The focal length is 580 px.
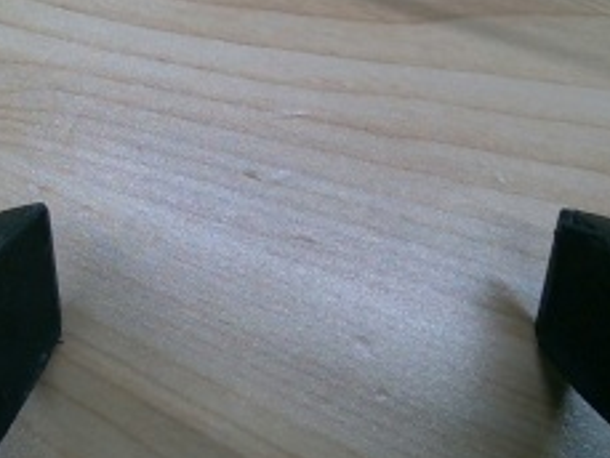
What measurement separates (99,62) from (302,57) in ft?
0.14

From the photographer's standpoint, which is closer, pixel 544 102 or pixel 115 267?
pixel 115 267

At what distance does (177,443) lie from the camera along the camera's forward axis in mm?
91

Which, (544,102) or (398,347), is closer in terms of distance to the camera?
(398,347)

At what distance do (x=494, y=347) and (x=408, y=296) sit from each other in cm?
1.6

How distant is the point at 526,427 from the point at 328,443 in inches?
1.26

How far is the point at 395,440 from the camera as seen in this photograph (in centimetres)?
9.4

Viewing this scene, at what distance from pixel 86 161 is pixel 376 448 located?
0.07 meters

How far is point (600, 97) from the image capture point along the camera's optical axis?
12.9cm

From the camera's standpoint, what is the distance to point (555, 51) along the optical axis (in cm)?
13.3

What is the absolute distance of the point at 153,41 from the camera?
12.6 cm

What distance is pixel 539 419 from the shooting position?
98mm

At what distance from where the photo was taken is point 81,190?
0.355 feet

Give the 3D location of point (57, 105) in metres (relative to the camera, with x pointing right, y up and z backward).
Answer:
(-0.052, 0.026, -0.116)

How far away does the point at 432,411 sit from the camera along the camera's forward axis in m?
0.10

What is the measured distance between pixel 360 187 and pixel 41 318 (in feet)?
0.20

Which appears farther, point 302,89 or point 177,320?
point 302,89

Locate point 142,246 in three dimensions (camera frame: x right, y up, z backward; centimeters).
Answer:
(-3.0, -0.3, -10.4)

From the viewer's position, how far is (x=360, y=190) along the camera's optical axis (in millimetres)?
114

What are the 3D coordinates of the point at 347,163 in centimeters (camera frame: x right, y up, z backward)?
(0.8, 1.3, -11.6)

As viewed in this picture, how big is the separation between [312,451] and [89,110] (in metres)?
0.08
